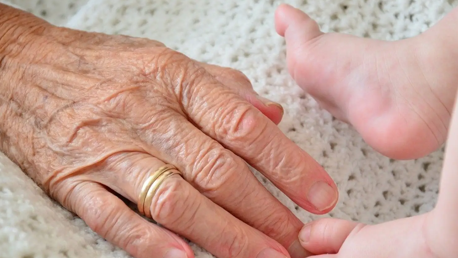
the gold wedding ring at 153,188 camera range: 257 millimetres.
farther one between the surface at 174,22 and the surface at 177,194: The surface at 174,22.
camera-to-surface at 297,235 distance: 270 millimetres.
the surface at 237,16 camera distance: 343 millimetres.
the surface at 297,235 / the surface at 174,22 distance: 141 millimetres.
